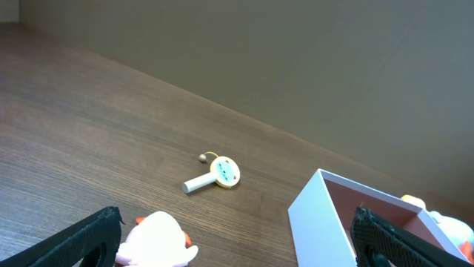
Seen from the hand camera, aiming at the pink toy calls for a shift down.
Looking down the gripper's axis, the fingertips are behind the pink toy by 72 mm.
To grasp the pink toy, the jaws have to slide left.
